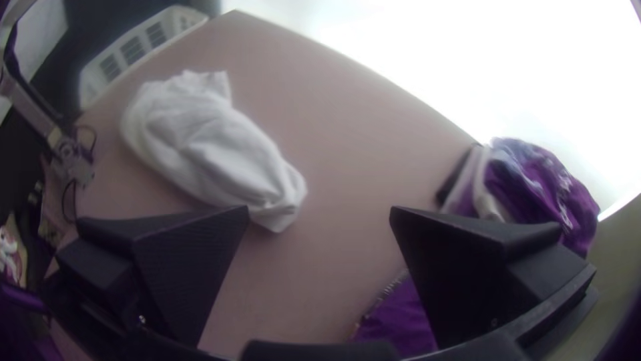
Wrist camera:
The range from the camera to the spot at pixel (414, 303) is 21 cm.
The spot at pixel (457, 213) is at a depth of 30 cm.
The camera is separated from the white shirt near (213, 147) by 31 cm.
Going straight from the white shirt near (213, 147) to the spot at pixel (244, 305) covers 23 cm.
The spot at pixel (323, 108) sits 45 cm from the camera.
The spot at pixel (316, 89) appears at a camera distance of 48 cm.
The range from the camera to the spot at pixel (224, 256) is 8 cm.
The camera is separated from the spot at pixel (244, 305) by 26 cm.
